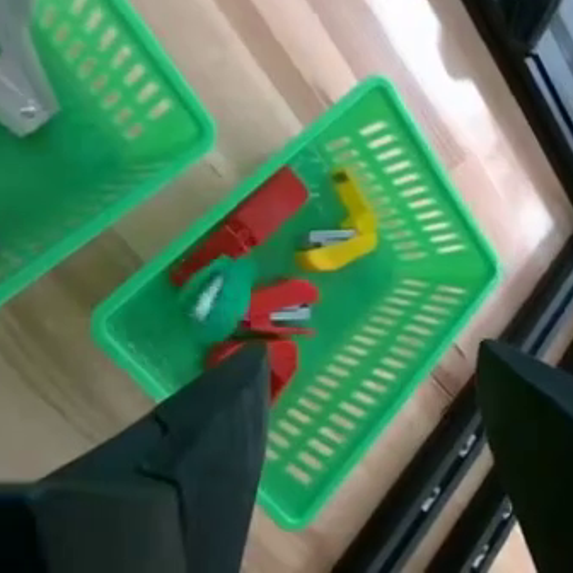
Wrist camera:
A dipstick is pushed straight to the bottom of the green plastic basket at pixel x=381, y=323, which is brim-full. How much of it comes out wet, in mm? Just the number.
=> 53
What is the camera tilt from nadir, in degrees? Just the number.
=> 28
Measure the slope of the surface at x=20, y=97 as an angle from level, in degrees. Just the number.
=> 21
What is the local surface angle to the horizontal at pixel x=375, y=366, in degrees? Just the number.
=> 76
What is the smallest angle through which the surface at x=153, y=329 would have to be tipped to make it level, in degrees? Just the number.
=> 1
